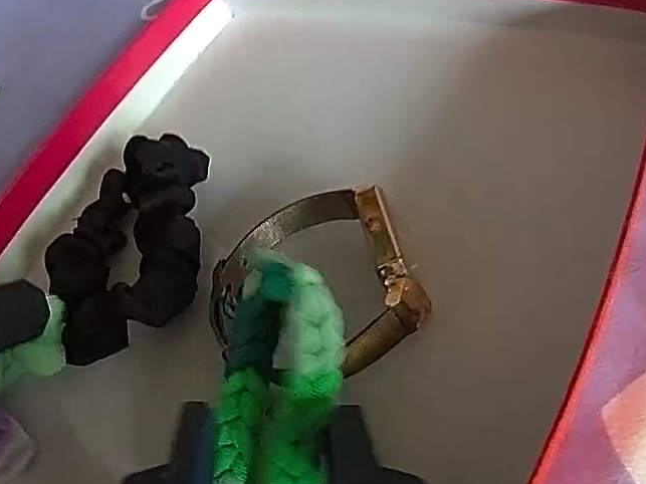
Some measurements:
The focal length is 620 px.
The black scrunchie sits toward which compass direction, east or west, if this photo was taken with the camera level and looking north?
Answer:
west
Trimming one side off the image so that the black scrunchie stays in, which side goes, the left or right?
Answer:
right
